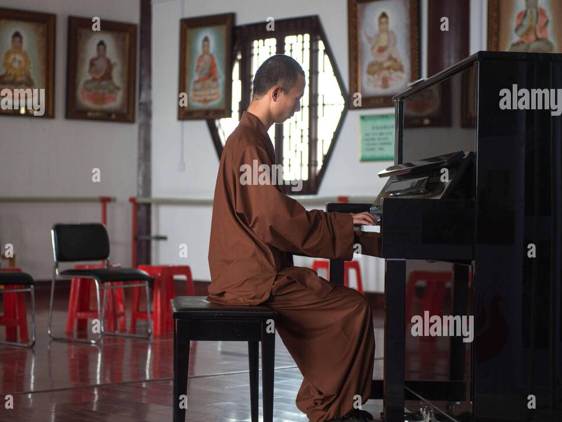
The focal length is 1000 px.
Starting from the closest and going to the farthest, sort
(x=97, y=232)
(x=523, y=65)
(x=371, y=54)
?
(x=523, y=65), (x=97, y=232), (x=371, y=54)

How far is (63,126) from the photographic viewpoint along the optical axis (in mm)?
9568

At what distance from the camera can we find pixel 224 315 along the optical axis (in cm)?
338

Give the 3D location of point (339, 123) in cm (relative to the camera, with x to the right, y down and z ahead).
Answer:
(51, -76, 875)

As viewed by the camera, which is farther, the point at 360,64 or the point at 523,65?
the point at 360,64

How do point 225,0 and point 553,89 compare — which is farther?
point 225,0

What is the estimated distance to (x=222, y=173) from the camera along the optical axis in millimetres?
3638

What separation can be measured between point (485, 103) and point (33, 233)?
6.82 m

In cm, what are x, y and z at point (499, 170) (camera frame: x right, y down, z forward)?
(70, -13, 324)

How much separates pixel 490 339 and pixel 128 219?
7.20 meters

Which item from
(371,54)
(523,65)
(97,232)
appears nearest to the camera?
(523,65)

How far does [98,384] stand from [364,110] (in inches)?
171

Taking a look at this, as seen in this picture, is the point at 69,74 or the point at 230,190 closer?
the point at 230,190

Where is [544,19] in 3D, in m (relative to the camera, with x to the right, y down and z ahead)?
(1.97, -1.43, 7.50)

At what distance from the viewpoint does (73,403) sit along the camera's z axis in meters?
4.43

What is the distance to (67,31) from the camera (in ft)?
31.2

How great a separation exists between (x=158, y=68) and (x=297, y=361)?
668 cm

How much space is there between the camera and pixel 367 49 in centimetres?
849

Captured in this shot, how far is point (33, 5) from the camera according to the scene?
930 centimetres

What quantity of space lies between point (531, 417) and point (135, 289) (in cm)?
428

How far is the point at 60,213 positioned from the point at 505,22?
14.7ft

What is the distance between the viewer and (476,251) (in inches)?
126

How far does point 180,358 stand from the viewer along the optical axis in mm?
3368
